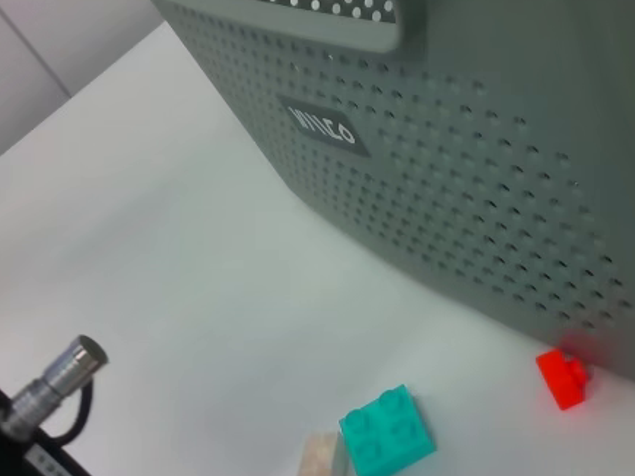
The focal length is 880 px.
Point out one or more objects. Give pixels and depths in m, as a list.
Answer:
- teal block (389, 435): 0.345 m
- pale block (320, 472): 0.352 m

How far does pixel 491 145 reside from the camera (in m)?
0.248

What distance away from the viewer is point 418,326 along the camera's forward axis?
0.391m

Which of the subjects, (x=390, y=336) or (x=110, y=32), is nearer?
(x=390, y=336)

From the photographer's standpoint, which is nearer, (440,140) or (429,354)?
(440,140)

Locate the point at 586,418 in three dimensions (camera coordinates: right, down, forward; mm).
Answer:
(97, 65, 317)

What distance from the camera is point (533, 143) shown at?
0.232 m

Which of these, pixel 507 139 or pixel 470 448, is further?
pixel 470 448

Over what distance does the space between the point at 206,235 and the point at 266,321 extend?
10.3cm

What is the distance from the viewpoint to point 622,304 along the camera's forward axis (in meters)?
0.264

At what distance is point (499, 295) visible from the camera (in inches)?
12.88

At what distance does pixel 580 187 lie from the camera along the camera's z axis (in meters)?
0.233

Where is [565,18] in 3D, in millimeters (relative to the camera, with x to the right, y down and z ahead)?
(52, -46, 186)

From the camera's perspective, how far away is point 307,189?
44.6 centimetres

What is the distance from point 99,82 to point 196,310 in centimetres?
38.4

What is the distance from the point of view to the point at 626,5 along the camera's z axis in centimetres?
17.6

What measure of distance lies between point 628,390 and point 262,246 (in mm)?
235

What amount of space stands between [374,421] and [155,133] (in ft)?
1.237
